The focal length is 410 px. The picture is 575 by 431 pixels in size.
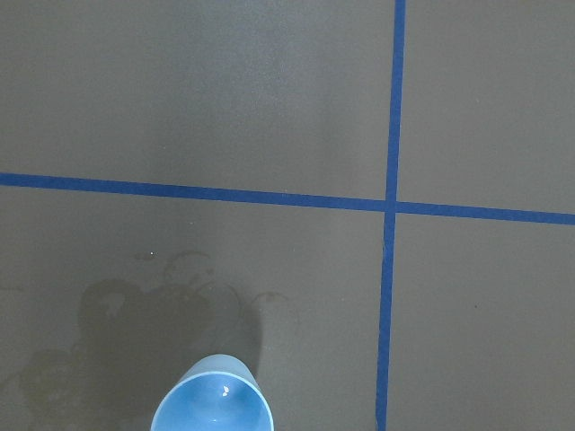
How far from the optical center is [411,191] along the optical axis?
1.202 feet

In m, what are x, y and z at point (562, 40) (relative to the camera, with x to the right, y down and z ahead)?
(0.261, -0.165, 0.391)

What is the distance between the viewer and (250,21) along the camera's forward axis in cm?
35.6

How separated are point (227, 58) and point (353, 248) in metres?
0.19

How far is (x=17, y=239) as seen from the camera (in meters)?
0.33

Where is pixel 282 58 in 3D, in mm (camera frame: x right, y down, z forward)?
(-4, -134, 358)

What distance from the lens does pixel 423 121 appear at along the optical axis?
1.216ft

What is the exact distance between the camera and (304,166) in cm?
35.6

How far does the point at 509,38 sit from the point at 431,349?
0.967 ft

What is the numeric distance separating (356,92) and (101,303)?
27.6 cm

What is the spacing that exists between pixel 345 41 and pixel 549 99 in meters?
0.20

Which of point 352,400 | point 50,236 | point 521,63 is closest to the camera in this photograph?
point 50,236

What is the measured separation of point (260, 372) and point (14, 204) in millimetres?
239

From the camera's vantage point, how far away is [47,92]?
33.3cm

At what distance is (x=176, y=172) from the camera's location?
1.125 feet

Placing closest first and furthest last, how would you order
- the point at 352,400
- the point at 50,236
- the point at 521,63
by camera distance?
the point at 50,236 → the point at 352,400 → the point at 521,63

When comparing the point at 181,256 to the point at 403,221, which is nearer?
the point at 181,256

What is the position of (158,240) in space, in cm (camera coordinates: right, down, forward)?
(-10.5, 2.1, 33.8)

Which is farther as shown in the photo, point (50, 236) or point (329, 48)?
point (329, 48)

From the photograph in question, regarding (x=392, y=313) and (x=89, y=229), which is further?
(x=392, y=313)

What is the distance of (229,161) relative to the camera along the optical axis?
34.8 cm

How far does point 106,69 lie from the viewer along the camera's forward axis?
1.115 feet

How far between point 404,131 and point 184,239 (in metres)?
0.21
